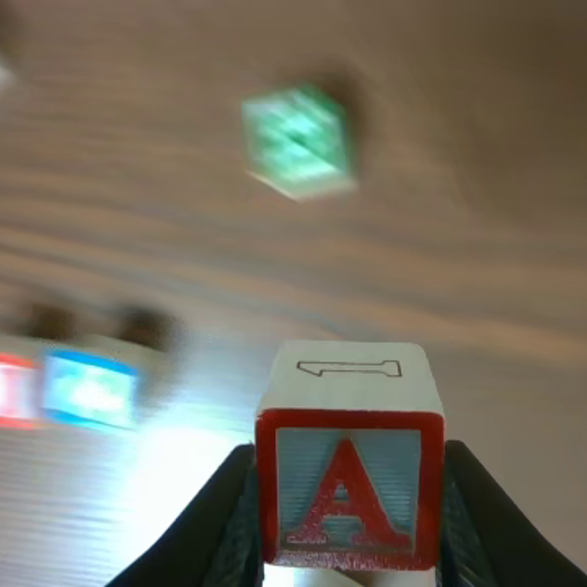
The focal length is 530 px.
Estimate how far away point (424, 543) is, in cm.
8.3
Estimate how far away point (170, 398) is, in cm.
24.2
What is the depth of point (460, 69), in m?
0.22
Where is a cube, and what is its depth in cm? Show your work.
Position in the image: (351, 408)
Opposite edges: (256, 455), (442, 455)
Span in pixels = 442 − 256 = 186 px
Actual span ≈ 2.8 cm
Depth = focal length × actual span ÷ span in pixels = 530 × 2.8 ÷ 186 = 8.0 cm
